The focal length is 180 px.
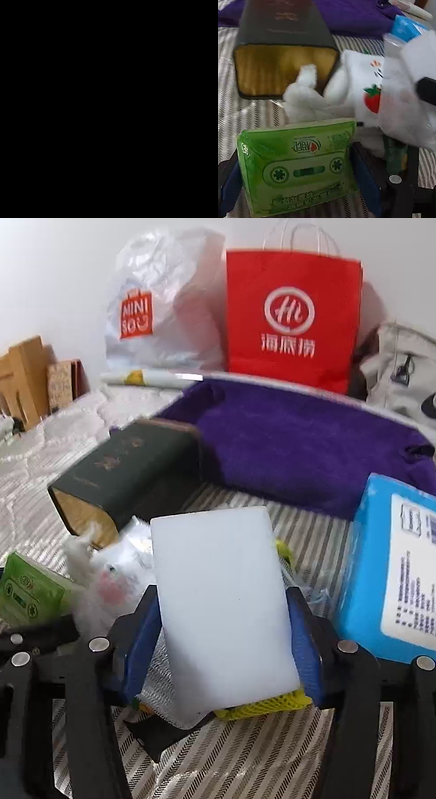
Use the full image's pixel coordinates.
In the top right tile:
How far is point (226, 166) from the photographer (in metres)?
0.08

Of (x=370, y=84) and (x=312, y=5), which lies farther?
(x=312, y=5)

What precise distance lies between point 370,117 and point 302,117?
0.05 metres

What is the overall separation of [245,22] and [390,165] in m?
0.17

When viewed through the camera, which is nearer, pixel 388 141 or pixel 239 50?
pixel 239 50

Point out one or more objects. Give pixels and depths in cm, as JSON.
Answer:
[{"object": "dark tin", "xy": [283, 41], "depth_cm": 10.9}, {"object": "green tissue pack", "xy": [300, 166], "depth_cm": 8.8}, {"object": "white plush toy", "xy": [346, 89], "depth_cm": 13.3}]

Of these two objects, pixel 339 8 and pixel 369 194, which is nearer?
pixel 369 194

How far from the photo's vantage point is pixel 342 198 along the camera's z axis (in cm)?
12.6

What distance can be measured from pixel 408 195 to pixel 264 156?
0.07 meters

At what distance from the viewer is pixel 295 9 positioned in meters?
0.14

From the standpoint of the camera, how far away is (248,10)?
0.12 meters

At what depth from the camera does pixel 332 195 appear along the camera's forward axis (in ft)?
0.32

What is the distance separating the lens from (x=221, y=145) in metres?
0.12

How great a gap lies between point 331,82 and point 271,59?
5.0cm

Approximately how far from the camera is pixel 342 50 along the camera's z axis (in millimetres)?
230

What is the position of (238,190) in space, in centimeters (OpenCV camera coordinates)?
(-4.6, 4.5, 7.9)

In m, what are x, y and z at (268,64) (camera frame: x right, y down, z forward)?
(-0.042, -0.032, 0.119)

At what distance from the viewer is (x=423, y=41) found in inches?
4.63
